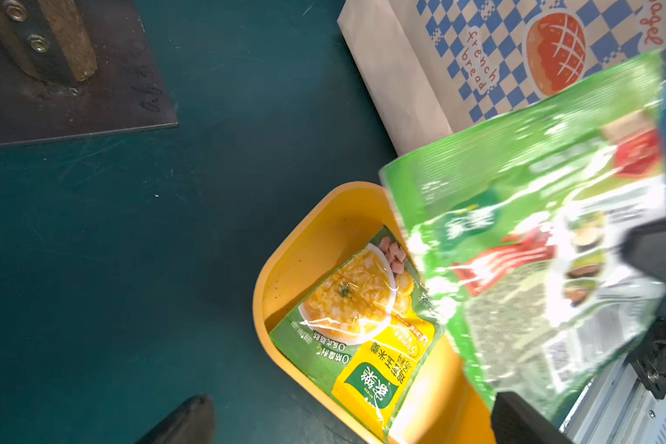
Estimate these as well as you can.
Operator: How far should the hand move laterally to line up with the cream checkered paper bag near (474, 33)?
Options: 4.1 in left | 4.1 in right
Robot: 4.1 in right
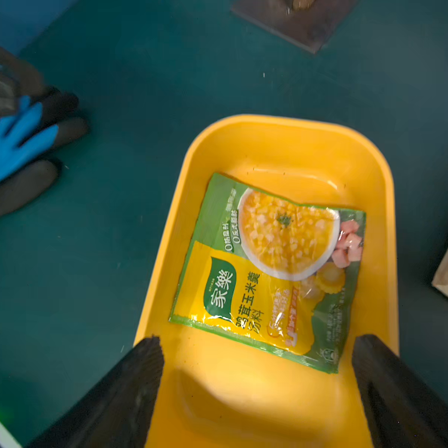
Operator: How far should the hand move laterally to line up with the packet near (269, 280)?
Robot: 0.5 in right
